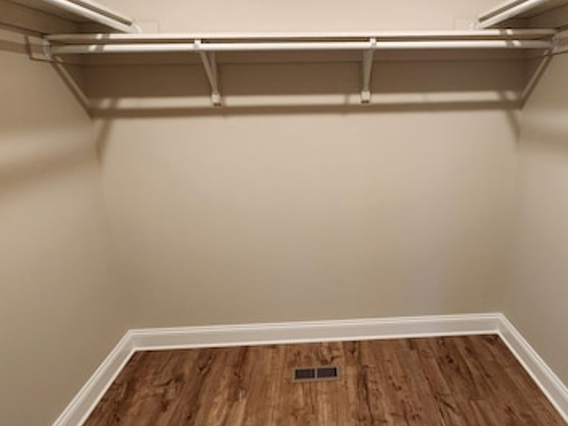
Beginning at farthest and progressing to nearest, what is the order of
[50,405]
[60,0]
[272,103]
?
[272,103]
[50,405]
[60,0]

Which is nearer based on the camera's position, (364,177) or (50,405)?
(50,405)

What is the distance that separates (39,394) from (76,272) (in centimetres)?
53

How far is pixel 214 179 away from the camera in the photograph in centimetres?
231

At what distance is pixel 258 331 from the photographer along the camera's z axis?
8.20 feet

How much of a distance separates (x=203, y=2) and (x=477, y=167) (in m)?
1.64

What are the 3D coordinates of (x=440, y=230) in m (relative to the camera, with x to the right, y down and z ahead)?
(0.91, 0.10, 2.30)

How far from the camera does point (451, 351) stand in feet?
7.46

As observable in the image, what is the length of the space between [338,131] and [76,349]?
1.64m

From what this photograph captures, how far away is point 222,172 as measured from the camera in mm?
2306

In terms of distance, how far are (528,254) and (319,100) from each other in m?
1.38

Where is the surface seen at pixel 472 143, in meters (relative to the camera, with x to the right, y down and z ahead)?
(1.04, -0.37, 2.17)

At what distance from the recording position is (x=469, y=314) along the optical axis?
241 cm

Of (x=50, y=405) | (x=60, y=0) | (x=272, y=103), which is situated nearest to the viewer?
(x=60, y=0)

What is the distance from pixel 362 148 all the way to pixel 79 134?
140 centimetres

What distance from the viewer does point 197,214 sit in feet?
7.77

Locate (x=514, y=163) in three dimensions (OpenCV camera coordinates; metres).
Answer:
(1.28, -0.27, 2.17)

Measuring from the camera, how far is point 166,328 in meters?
2.54

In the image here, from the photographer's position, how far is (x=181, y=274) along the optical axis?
2462 millimetres

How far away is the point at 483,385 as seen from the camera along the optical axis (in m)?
1.98

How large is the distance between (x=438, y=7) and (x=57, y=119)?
1858 mm

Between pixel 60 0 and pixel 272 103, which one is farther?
pixel 272 103
